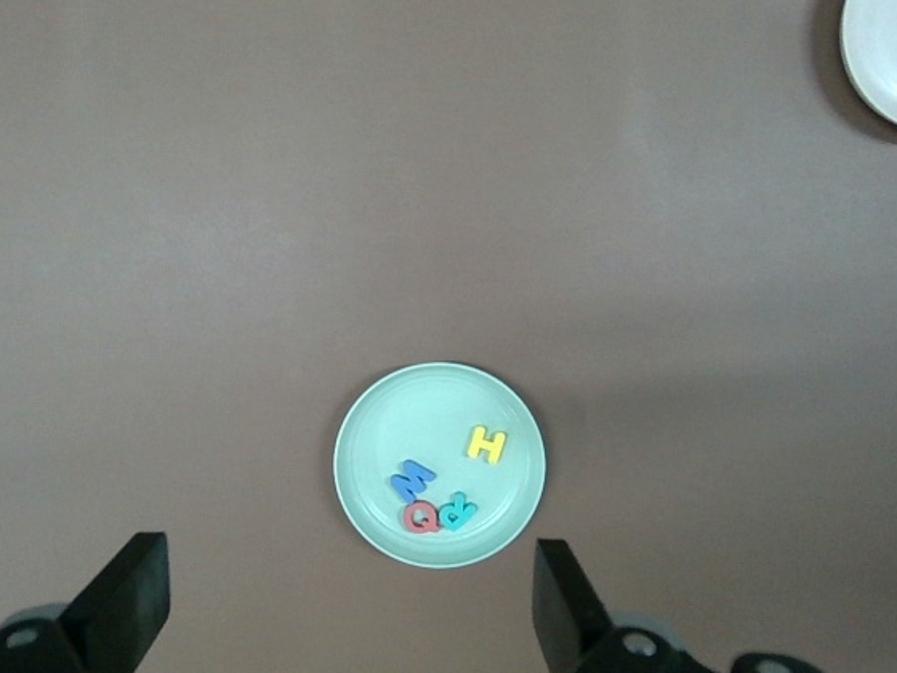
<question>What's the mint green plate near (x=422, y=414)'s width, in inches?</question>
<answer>About 7.8 in.</answer>
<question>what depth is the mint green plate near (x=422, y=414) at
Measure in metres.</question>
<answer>About 0.606 m.</answer>
